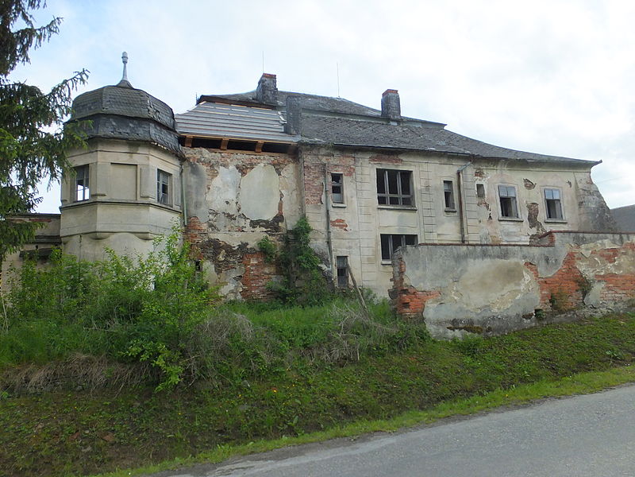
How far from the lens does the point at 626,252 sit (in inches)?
516

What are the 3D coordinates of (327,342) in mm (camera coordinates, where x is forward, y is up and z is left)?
(10305, -2141, -205)

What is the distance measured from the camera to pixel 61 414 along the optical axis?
313 inches

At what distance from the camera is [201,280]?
10.4 meters

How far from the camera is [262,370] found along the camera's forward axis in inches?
365

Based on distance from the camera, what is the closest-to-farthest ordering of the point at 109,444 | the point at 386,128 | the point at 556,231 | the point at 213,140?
the point at 109,444 → the point at 556,231 → the point at 213,140 → the point at 386,128

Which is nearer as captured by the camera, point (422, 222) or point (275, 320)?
point (275, 320)

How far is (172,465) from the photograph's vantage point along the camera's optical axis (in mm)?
6957

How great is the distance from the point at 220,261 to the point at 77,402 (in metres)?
8.55

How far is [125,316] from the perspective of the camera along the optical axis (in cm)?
1004

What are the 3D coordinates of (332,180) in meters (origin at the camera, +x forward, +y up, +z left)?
(18.30, 2.14, -0.54)

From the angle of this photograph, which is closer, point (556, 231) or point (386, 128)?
point (556, 231)

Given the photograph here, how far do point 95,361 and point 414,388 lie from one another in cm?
583

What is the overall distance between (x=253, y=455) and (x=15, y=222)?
23.8 feet

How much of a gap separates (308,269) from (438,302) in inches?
240

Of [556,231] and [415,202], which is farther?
[415,202]

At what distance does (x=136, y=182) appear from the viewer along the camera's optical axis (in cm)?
1505

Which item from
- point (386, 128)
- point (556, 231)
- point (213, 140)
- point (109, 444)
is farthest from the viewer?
point (386, 128)

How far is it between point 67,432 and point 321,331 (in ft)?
16.4

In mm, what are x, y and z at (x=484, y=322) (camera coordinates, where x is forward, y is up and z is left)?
(11586, -1946, -3883)

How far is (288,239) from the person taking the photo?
17312 mm

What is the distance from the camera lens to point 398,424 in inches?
313

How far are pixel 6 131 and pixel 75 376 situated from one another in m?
4.69
